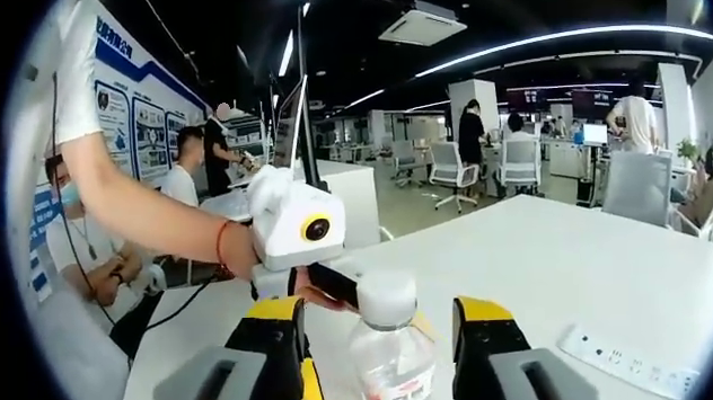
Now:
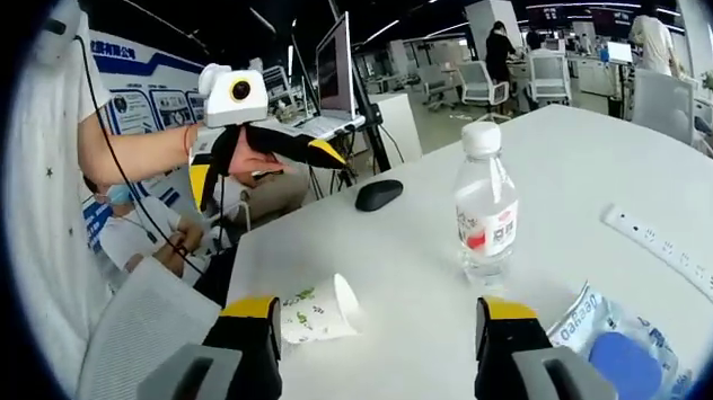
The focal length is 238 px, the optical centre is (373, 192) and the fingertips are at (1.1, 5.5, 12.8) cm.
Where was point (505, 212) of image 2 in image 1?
[411, 382]
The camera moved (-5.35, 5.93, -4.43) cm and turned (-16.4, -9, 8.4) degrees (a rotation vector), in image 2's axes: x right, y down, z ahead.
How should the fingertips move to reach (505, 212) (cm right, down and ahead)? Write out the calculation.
In image 1: (411, 382)
Lens distortion: too large to triangulate
Depth ≈ 17.5 cm
Right of the camera ≈ 11.0 cm
Down from the camera ≈ 1.7 cm
From the fingertips = (right, down, depth) - fingertips = (11.0, 1.7, 17.5) - (1.1, 5.5, 12.8) = (9.9, -3.8, 4.7) cm
Between the fingers? no
